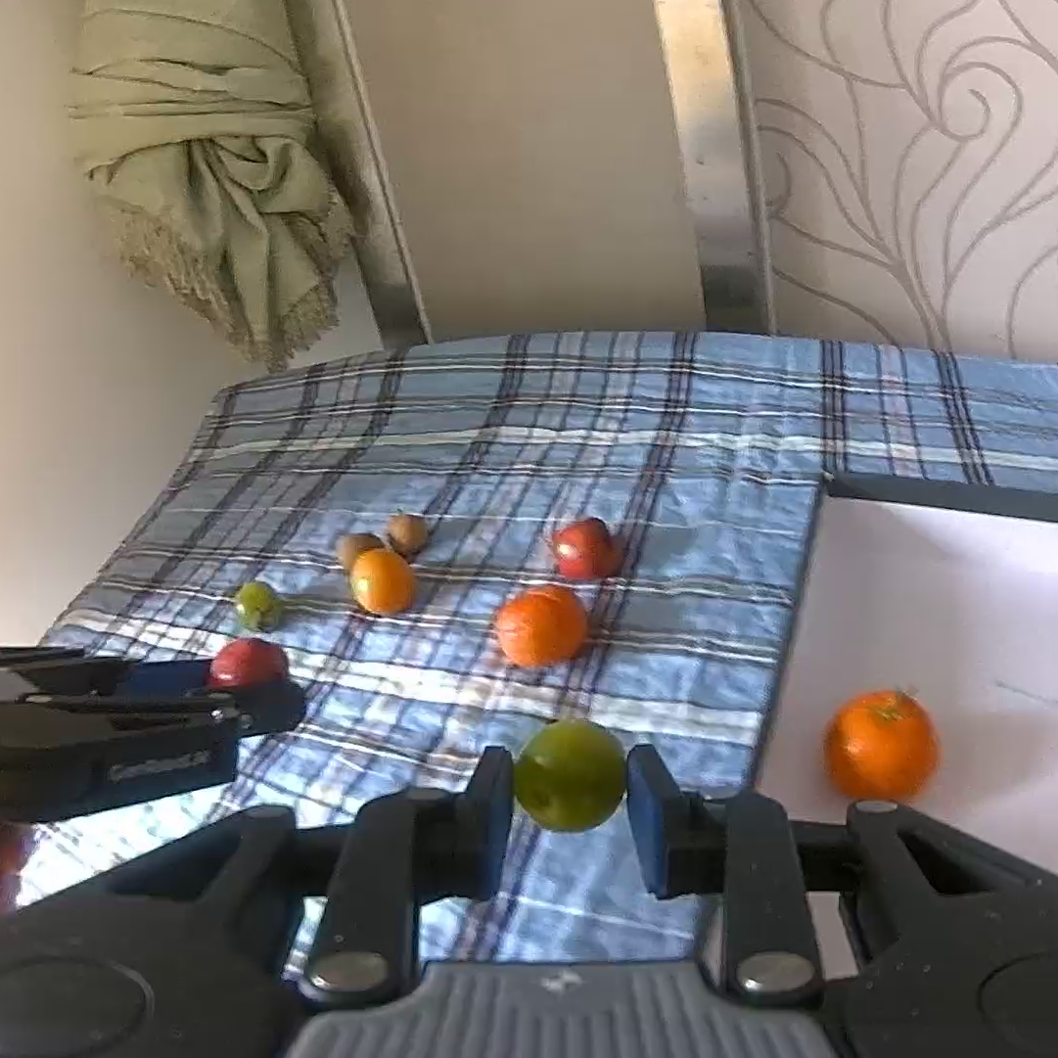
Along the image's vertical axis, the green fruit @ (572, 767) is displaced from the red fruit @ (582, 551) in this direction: down.
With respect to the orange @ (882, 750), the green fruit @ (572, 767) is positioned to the left in the frame.
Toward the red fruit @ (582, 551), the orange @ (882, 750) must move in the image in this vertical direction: up.
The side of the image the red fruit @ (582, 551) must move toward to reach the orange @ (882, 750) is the right.
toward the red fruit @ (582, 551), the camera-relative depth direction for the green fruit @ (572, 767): farther
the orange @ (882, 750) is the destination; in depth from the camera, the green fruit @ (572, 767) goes farther
